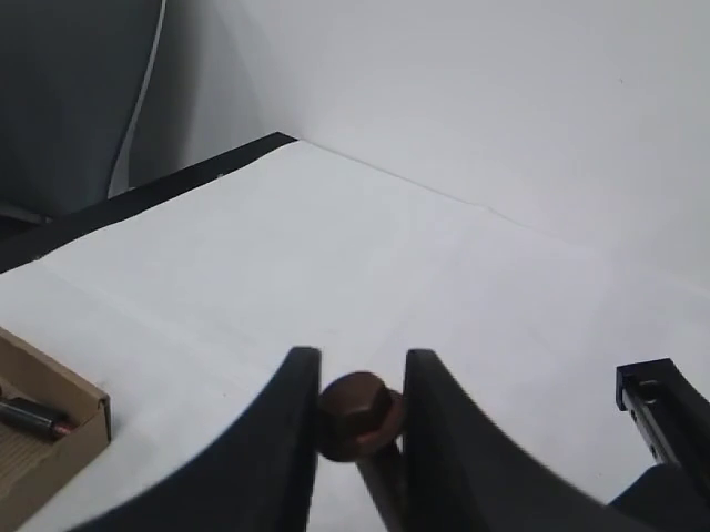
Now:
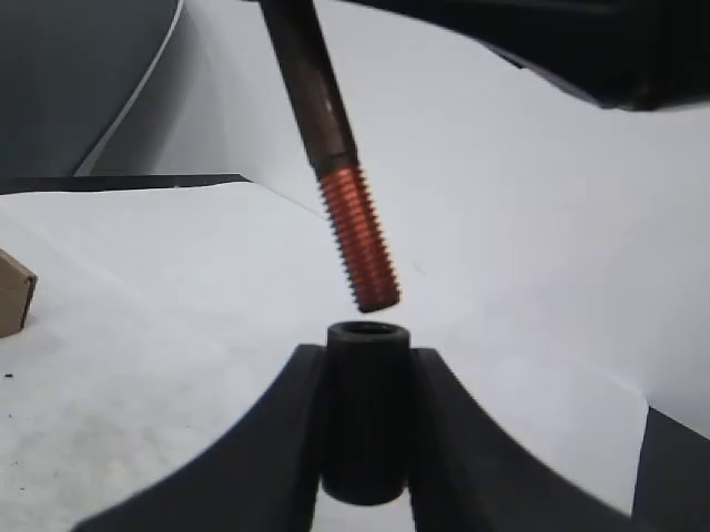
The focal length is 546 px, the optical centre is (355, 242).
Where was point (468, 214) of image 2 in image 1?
[547, 147]
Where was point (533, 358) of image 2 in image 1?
[646, 311]
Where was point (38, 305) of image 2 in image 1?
[118, 399]
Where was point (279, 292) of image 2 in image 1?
[355, 299]
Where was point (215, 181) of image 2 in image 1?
[259, 152]
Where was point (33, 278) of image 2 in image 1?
[105, 398]
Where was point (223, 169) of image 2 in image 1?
[260, 131]
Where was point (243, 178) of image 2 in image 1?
[286, 138]
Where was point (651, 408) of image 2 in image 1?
out of view
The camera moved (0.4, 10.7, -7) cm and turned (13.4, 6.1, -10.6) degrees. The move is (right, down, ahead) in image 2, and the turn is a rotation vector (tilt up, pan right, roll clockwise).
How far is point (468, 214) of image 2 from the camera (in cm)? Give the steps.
Match in image 1: (547, 147)
Lens distortion: small
With the camera's turn undone = (547, 147) rotated by (-13.4, -6.1, 10.6) degrees = (485, 306)
Shift in y = 306 − 214 = 92 px
Pixels from centre = 306 − 242 = 64 px
Depth = (focal length × move down − pixels from centre × move ahead) / shift = (546 × 10.7 − 64 × (-7)) / 92 = (5842.2 − (-448)) / 92 = 6290.2 / 92 = 68.4 cm
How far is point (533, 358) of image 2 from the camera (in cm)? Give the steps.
Match in image 1: (646, 311)
Lens distortion: small
With the camera's turn undone = (646, 311) rotated by (-13.4, -6.1, 10.6) degrees = (563, 489)
Shift in y = 489 − 358 = 131 px
Pixels from centre = 489 − 242 = 247 px
Depth = (focal length × move down − pixels from centre × move ahead) / shift = (546 × 10.7 − 247 × (-7)) / 131 = (5842.2 − (-1729)) / 131 = 7571.2 / 131 = 57.8 cm
